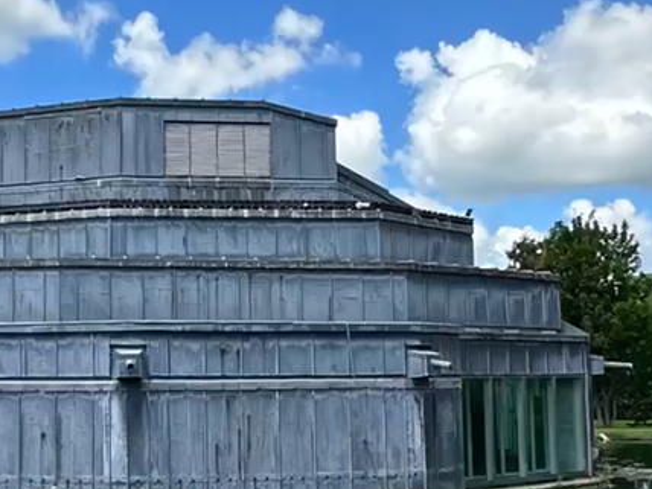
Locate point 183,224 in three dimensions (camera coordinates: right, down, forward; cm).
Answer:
(-291, -39, 1789)

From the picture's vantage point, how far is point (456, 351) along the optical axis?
19.1 m

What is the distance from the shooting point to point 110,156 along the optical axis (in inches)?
795

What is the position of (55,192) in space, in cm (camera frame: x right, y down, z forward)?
(-628, -122, 2008)

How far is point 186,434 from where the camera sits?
15910 mm

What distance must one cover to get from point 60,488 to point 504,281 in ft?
36.4

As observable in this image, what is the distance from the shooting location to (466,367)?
1949cm

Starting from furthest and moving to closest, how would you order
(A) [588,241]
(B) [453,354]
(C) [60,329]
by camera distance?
(A) [588,241], (B) [453,354], (C) [60,329]

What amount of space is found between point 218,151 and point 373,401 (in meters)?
7.22

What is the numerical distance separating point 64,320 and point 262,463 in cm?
452

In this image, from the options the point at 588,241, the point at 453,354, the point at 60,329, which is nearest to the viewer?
the point at 60,329

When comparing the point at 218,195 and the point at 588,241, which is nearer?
the point at 218,195

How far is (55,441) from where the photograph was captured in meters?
15.4

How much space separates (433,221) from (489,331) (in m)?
2.69

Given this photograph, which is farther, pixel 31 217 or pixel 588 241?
pixel 588 241

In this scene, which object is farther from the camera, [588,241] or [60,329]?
[588,241]

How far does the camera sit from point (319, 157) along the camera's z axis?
853 inches

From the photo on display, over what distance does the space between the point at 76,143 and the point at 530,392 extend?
1179 cm

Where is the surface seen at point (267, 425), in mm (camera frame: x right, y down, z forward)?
(-1112, 3340, 16354)

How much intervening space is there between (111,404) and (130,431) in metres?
0.60

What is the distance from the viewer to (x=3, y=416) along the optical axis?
1540 cm

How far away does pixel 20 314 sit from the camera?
16.1 m

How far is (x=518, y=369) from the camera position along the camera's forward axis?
820 inches
